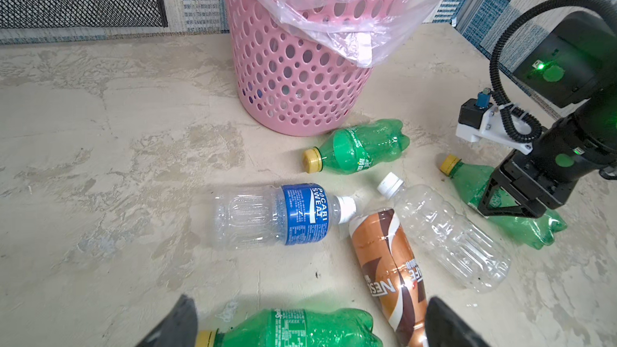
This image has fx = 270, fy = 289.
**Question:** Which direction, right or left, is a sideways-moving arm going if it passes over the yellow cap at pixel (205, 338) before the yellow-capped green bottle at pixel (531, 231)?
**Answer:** right

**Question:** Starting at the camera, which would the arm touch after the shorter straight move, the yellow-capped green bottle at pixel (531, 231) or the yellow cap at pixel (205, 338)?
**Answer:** the yellow cap

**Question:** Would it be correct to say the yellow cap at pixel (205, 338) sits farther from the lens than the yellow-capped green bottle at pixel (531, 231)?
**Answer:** no

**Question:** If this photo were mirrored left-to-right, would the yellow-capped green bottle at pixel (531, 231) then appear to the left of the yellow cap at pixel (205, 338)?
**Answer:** yes

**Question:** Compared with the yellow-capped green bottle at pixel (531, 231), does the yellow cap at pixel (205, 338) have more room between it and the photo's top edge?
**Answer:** yes

